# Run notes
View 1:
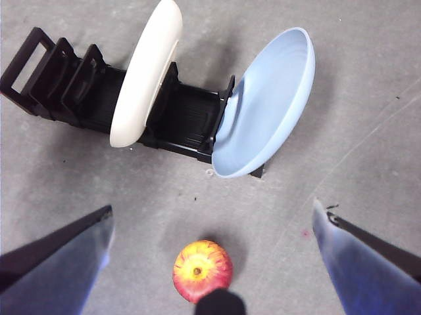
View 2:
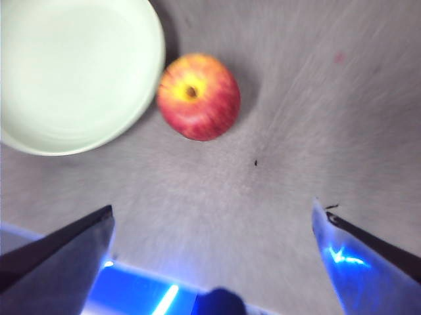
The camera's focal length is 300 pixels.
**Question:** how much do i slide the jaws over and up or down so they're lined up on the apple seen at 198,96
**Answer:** left by 1.3cm, up by 3.1cm

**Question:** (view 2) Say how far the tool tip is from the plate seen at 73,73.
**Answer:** 25.9cm

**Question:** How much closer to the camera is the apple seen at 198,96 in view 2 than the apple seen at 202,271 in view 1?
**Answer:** 9.8cm

